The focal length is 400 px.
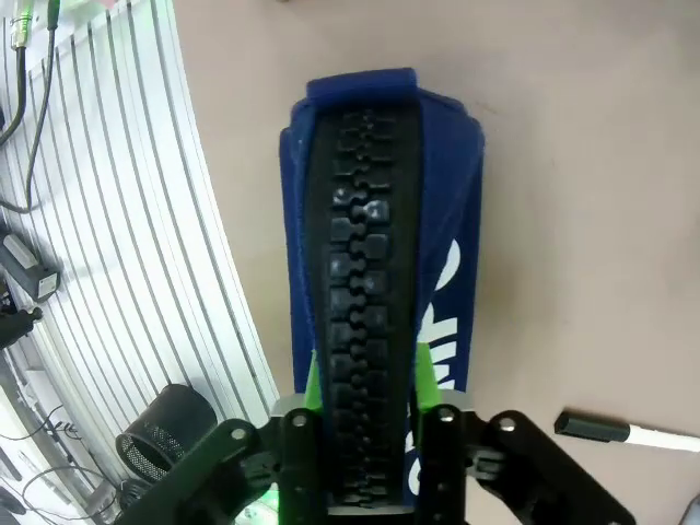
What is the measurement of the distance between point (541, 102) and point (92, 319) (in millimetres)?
505

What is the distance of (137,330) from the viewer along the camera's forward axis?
40.5 cm

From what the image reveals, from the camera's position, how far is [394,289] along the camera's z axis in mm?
81

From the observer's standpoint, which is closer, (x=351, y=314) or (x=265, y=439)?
(x=351, y=314)

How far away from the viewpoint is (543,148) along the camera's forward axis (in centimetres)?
15.0

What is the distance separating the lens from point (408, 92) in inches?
3.48

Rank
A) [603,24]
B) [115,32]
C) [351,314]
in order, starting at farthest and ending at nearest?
[115,32]
[603,24]
[351,314]

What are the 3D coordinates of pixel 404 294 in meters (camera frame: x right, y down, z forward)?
(0.011, 0.006, 0.082)

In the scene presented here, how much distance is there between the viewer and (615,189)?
148mm

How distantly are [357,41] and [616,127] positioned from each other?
4.78 inches

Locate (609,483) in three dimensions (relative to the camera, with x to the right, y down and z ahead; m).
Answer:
(0.175, 0.146, 0.197)

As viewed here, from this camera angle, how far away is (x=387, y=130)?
8.2cm

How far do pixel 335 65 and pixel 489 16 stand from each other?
0.071m

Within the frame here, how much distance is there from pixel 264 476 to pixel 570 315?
0.153 meters

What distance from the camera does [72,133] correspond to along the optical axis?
34.1cm

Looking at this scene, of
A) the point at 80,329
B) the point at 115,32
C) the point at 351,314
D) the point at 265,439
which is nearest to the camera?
the point at 351,314

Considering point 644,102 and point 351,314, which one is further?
point 644,102

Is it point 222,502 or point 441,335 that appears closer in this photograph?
point 222,502

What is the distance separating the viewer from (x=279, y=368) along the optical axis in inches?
8.20

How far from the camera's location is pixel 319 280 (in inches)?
3.25

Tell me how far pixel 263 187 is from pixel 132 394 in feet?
1.352

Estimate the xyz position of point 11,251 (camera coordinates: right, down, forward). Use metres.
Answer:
(-0.441, -0.022, 0.375)
